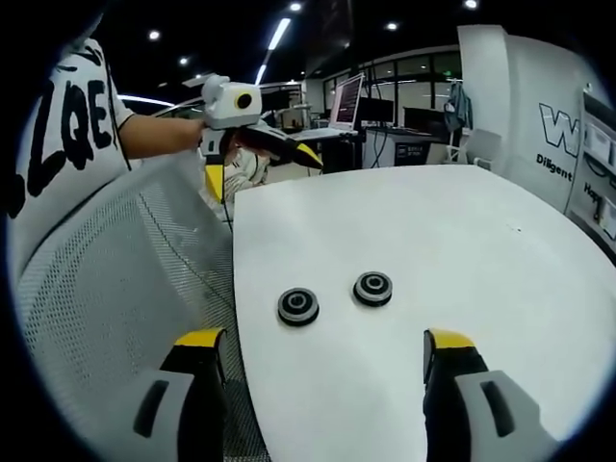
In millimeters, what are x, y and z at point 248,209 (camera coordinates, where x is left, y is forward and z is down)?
(153, 432, -59)

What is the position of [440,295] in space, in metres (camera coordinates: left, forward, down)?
(-0.150, 0.210, 0.074)

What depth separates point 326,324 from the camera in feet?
0.646

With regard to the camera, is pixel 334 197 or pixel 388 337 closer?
pixel 388 337

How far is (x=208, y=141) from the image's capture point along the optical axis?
8.64 inches

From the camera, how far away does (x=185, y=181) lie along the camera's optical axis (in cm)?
28.8

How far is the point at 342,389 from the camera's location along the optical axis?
0.451 feet

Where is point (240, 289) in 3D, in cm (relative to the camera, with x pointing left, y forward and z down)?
(10.0, 24.2, 6.9)

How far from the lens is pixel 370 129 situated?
6.598 feet

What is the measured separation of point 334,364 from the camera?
159mm

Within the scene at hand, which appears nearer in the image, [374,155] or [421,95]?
[374,155]

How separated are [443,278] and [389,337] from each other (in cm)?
12.0

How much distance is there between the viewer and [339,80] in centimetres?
393.3

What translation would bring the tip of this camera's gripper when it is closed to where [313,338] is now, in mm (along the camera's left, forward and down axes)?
(9, 59, 40)

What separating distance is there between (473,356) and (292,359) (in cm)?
15.3

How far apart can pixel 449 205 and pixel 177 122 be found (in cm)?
58.4

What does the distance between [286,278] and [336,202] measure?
233mm

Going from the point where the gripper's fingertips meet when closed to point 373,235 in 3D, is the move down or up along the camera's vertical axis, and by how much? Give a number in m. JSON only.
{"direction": "up", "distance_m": 0.062}

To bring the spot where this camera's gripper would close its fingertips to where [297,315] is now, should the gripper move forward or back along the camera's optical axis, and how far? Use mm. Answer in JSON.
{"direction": "forward", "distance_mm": 65}

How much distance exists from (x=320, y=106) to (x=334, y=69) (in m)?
1.075

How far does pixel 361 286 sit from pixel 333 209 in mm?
222

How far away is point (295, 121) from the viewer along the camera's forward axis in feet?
12.296

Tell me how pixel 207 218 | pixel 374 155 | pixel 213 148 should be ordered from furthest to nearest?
pixel 374 155 → pixel 207 218 → pixel 213 148

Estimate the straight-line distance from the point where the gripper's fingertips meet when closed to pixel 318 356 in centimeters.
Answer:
6.6

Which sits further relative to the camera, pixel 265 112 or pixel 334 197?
pixel 265 112

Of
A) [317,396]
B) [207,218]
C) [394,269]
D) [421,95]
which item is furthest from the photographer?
[421,95]

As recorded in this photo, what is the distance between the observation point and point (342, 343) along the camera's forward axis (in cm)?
17.8
